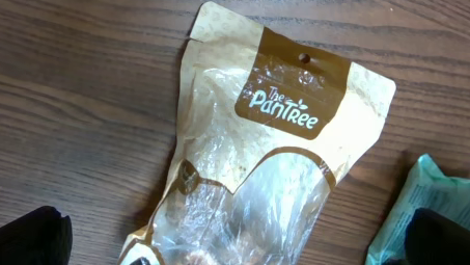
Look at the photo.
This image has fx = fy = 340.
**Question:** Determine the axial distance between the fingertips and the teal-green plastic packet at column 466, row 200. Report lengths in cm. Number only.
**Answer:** 12.7

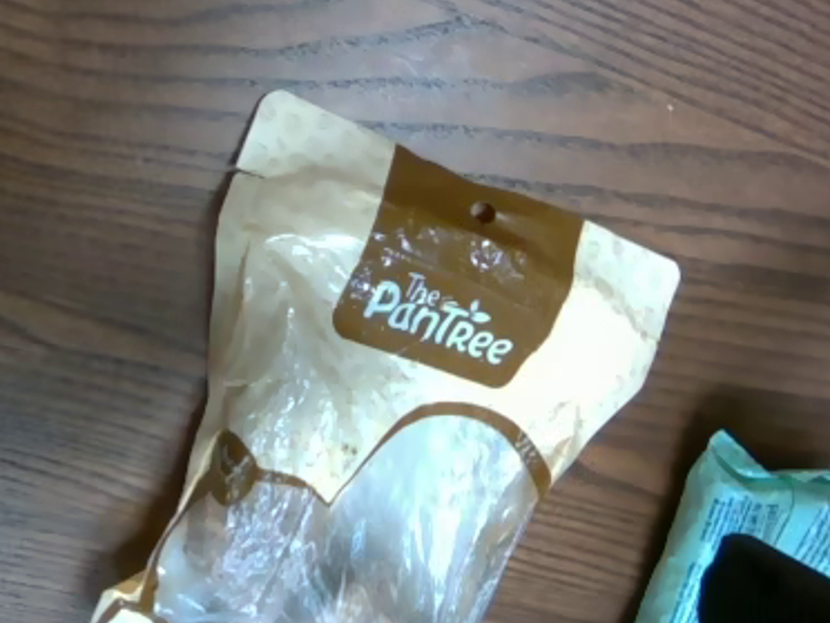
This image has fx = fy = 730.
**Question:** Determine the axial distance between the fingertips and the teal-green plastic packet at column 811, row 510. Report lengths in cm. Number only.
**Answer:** 12.8

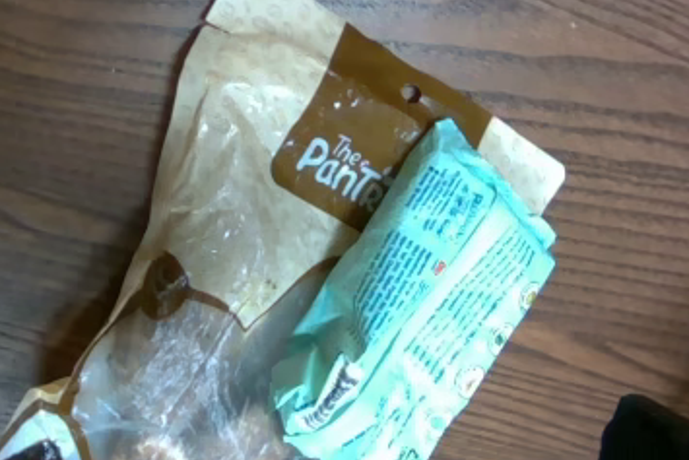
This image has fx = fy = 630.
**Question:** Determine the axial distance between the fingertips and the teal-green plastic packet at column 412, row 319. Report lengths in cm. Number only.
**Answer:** 10.5

